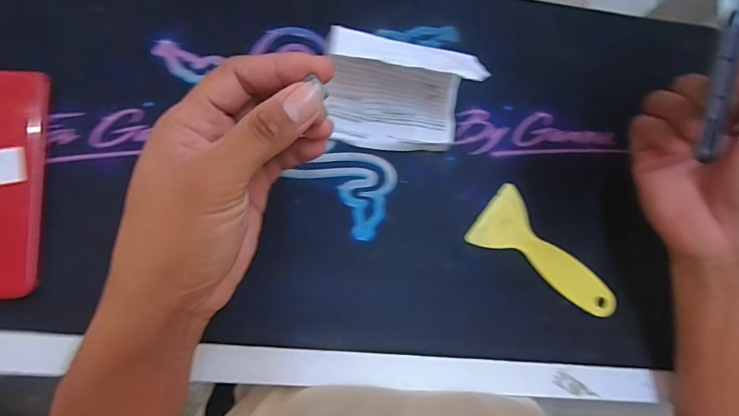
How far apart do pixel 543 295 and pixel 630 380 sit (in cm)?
9.5

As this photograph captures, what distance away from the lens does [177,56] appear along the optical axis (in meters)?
0.324

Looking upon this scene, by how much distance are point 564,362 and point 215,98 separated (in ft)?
1.004

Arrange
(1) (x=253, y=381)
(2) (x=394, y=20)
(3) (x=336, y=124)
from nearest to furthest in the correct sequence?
(1) (x=253, y=381) < (3) (x=336, y=124) < (2) (x=394, y=20)

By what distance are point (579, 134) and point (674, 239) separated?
0.109 meters

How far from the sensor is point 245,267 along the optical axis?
0.246 m

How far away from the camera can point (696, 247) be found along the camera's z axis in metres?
0.286

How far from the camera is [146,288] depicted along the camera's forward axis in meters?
0.189

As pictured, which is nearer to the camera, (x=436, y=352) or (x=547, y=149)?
(x=436, y=352)

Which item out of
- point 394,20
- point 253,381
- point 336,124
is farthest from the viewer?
point 394,20

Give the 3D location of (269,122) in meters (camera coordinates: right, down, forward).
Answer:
(-0.046, -0.039, 0.200)

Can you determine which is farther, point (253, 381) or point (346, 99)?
point (346, 99)

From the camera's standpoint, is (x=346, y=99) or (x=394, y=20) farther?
(x=394, y=20)

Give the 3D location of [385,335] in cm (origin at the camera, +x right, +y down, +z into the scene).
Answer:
(1.2, 9.3, 31.7)

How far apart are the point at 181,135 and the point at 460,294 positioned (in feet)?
0.734

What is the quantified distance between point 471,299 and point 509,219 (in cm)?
7.0

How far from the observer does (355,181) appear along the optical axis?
1.090ft

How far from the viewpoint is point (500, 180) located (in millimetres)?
346

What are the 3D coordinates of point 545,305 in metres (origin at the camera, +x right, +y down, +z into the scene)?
(0.136, 0.076, 0.337)

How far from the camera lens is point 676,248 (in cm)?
29.9

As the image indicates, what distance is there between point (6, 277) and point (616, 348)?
43.5 centimetres

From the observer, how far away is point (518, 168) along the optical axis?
1.141ft

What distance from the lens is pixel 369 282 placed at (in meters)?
0.324
